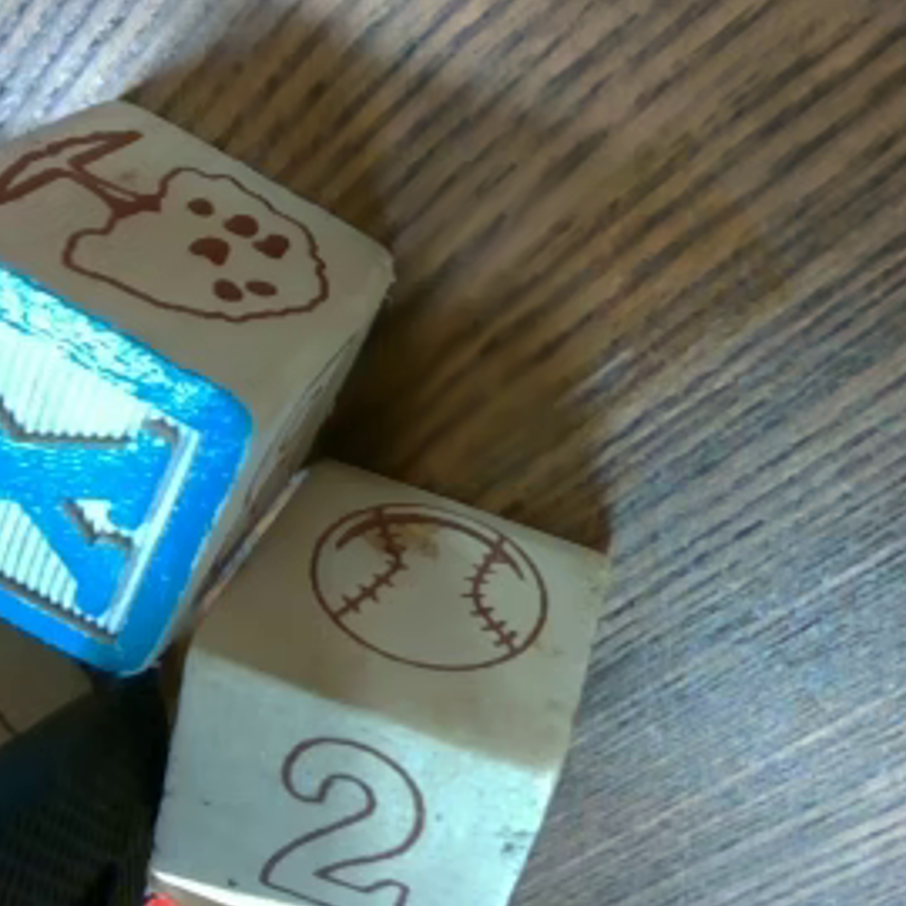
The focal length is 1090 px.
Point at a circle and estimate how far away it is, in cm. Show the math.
Pixel: (427, 585)
Edges: (313, 550), (542, 626)
Size in the image = √((542 − 313)² + (626 − 550)²) = 241 px
True size ≈ 2.1 cm
Distance from the camera = focal length × true size ÷ size in the image = 1090 × 2.1 ÷ 241 = 9.5 cm
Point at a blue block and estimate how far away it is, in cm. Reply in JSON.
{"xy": [25, 458], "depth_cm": 7.6}
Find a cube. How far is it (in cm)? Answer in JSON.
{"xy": [105, 303], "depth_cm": 7.3}
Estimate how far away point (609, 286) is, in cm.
9.6
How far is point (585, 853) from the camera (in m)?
0.126
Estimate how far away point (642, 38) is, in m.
0.087
